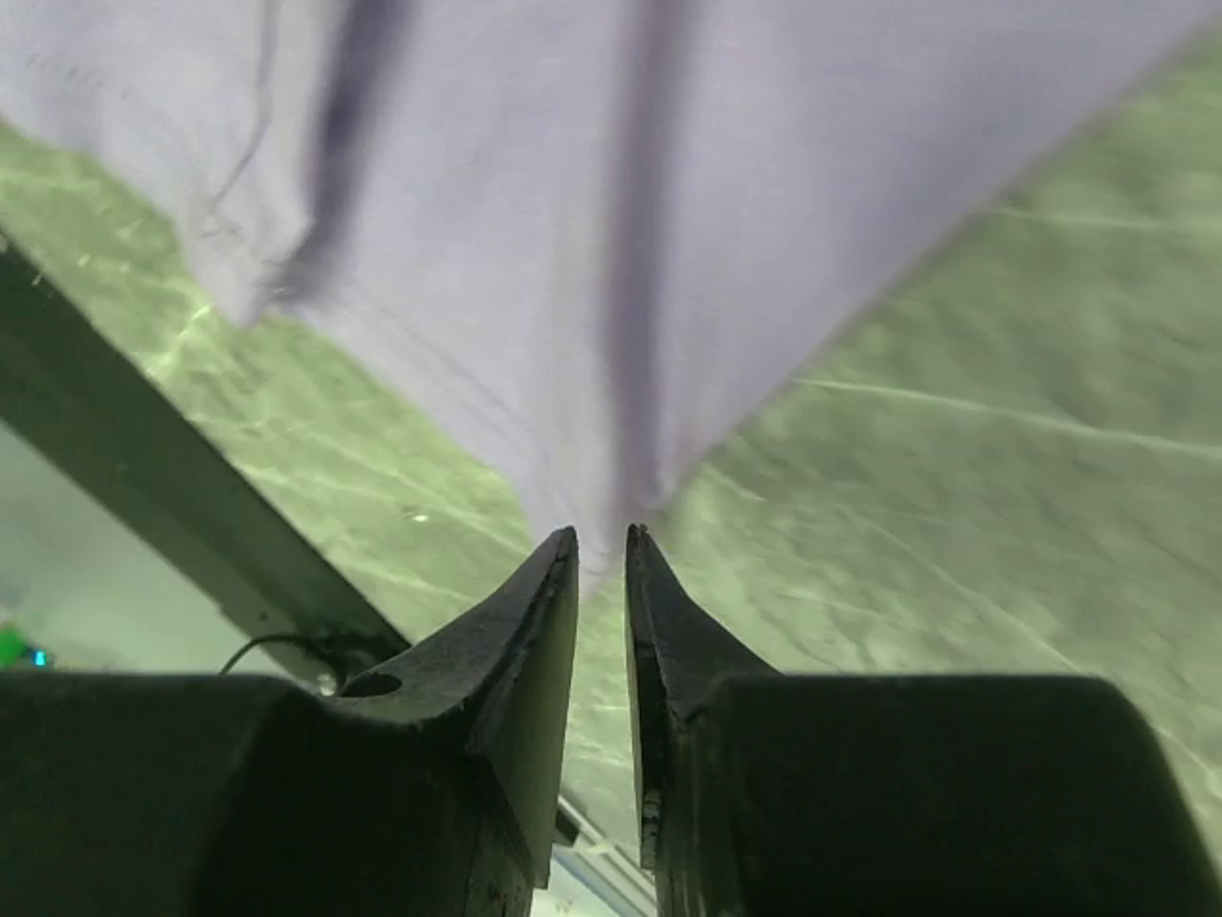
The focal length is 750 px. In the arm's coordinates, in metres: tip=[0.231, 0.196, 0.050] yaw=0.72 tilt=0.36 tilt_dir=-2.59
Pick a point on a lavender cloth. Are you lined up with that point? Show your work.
Lavender cloth: pixel (583, 220)
Spot straight below the gripper: (661, 422)
Gap right in the picture: about -0.017 m
Gap up in the picture: about 0.048 m
Picture right, in the arm's axes = (cos(yaw), sin(yaw)) = (cos(0.72), sin(0.72)) = (0.752, 0.659)
Picture up, in the arm's axes = (-sin(yaw), cos(yaw)) = (-0.659, 0.752)
Move = gap right * picture right + gap up * picture up = -0.017 * (0.752, 0.659) + 0.048 * (-0.659, 0.752) = (-0.044, 0.025) m
Target = tip + move = (0.231, 0.196) + (-0.044, 0.025) = (0.187, 0.221) m
Distance to move = sqrt((-0.044)^2 + 0.025^2) = 0.051 m
Lined up (within 0.02 m)? 0.051 >= 0.02, so no
